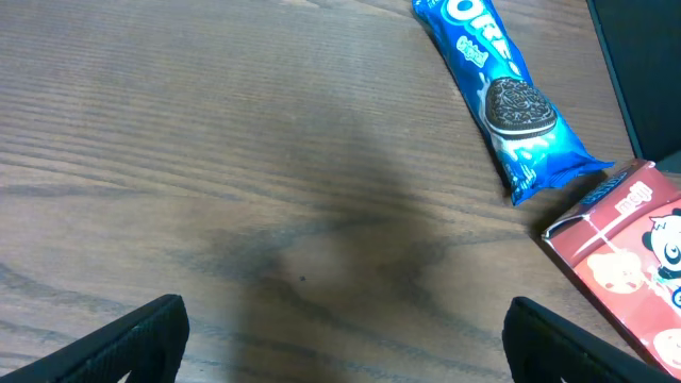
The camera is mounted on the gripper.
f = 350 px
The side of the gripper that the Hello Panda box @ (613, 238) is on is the right.
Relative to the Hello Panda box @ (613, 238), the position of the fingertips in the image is lower.
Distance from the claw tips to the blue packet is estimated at 0.164 m.
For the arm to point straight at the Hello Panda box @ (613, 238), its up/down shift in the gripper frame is 0.026 m down.
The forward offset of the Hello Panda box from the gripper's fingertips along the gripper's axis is 0.076 m.
